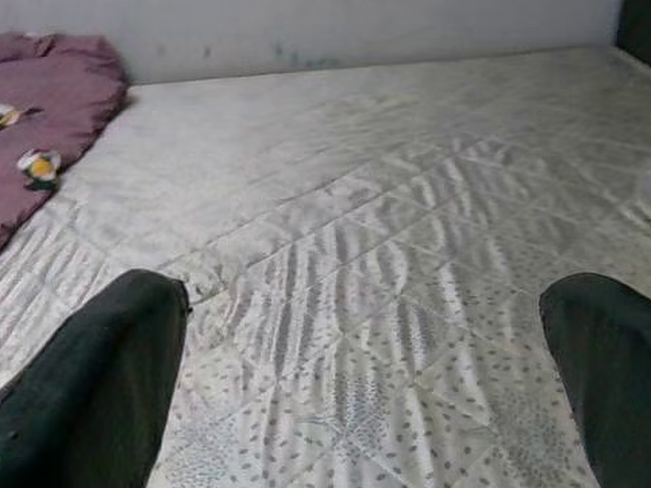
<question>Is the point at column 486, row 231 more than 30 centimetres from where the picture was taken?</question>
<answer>yes</answer>
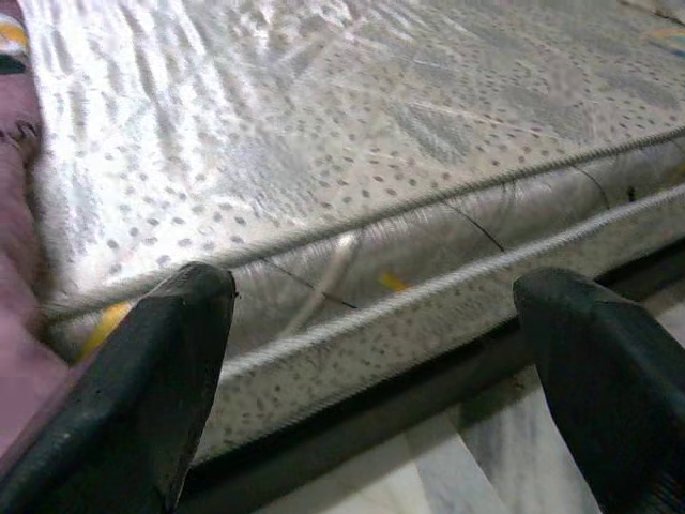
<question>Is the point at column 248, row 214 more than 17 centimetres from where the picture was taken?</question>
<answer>yes</answer>
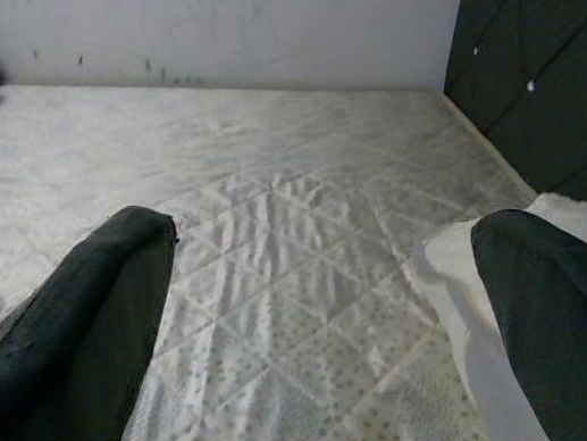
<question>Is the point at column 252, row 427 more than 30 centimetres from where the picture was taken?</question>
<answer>yes</answer>
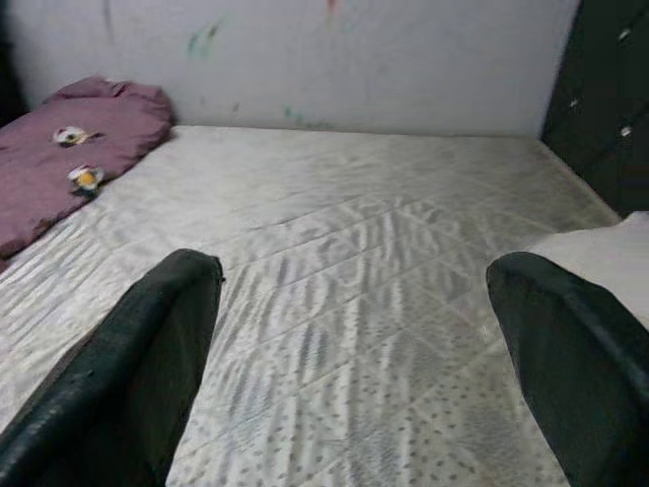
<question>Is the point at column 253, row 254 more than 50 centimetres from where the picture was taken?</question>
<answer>yes</answer>
